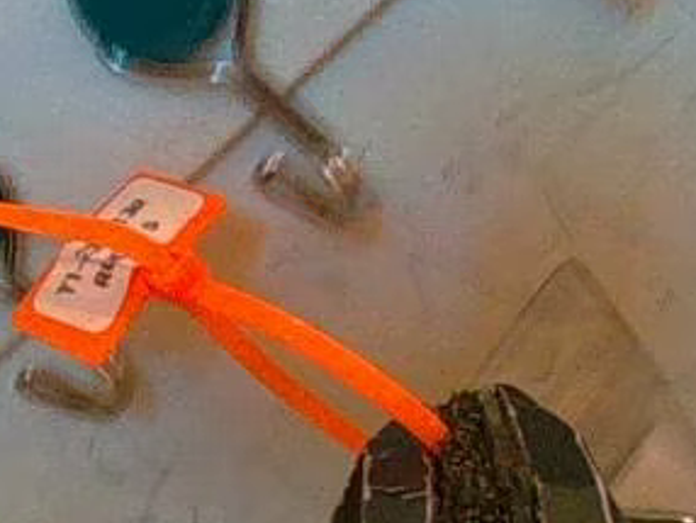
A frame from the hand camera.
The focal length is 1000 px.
Quick one: depth of the small white label at <113, 263>?
=> About 107 millimetres.
Tell me if the surface at <108, 519> is beyond 60 millimetres from the camera. (Y/N)
=> Y.
Give me the depth of the surface at <290, 83>.
=> About 115 millimetres.
distance camera the surface at <543, 402>
=> About 125 millimetres.
Is the camera more than 60 millimetres away from the surface at <74, 139>? (Y/N)
=> Y.
Camera distance of the surface at <373, 79>?
=> About 114 millimetres.
What distance is the surface at <660, 81> from the camera at?
=> About 111 millimetres.
